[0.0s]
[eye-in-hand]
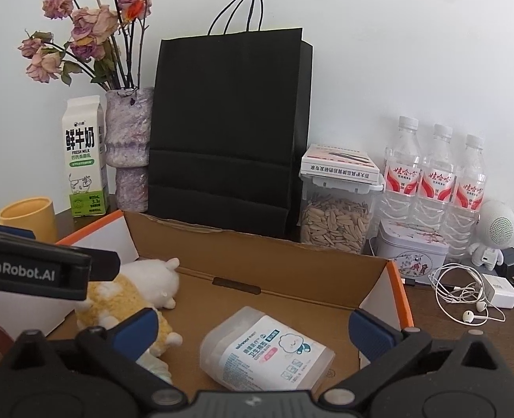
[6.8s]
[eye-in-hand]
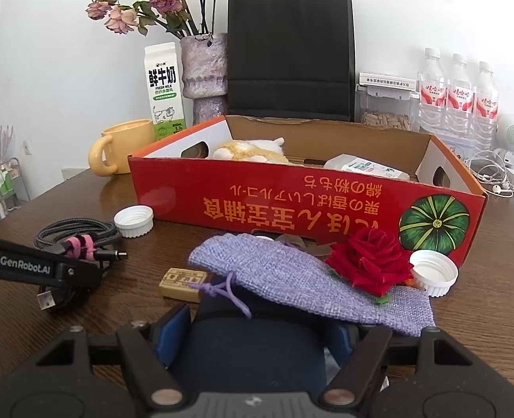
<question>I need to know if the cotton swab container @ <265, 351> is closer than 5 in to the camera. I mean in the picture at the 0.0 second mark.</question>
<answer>No</answer>
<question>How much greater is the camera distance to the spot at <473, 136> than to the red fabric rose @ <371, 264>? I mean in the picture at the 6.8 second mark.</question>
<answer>The gap is 12.1 in.</answer>
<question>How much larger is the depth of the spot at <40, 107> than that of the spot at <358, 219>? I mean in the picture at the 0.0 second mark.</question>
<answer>By about 12.5 in.</answer>
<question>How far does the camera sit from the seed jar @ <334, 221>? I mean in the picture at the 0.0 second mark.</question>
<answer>15.8 in from the camera.</answer>
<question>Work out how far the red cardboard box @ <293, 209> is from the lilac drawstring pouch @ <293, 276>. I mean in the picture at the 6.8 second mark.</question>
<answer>I'd say 3.5 in.</answer>
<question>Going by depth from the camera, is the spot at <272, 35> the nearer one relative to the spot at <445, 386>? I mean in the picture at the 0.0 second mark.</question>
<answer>No</answer>
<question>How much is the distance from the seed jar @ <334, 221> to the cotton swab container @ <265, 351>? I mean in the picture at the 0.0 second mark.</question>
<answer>roughly 10.0 in</answer>
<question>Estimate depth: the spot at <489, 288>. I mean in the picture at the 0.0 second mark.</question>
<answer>Close to 12.4 in.</answer>
